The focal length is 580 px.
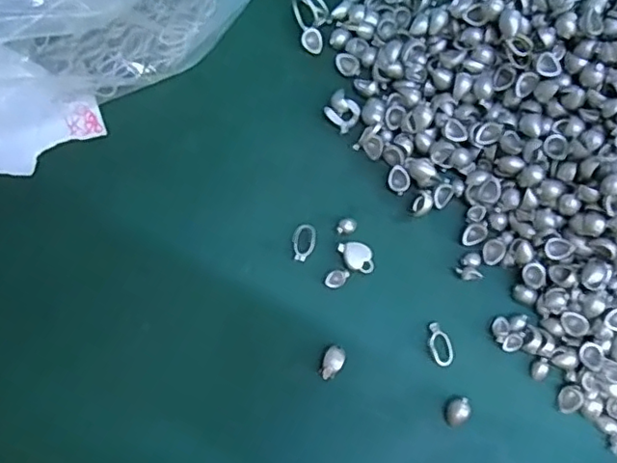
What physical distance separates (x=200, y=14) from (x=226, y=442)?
20.8 centimetres

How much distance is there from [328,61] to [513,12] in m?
0.089

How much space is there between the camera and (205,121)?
0.949ft

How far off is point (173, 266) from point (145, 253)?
1.5 cm

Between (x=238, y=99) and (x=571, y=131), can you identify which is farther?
(x=238, y=99)

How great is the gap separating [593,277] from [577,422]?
0.221 ft

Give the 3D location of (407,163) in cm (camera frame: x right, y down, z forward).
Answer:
(4.8, -3.3, 28.0)

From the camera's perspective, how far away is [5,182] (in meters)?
0.275

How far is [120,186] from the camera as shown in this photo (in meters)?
0.280

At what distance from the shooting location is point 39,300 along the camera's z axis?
26.5 cm

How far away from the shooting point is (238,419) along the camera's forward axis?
259 mm

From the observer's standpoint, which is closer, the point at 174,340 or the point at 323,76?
the point at 174,340

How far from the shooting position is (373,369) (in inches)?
10.46

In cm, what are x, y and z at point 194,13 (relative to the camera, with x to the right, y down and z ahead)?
(-5.8, -11.0, 29.3)

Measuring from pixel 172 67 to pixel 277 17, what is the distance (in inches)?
2.38

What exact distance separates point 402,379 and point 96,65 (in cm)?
21.1

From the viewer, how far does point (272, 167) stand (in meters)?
0.284

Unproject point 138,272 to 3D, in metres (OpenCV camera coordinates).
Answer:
(-0.081, 0.019, 0.273)

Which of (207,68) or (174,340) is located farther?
(207,68)

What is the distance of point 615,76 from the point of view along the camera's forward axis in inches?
9.90

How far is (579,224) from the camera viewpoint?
0.260 metres
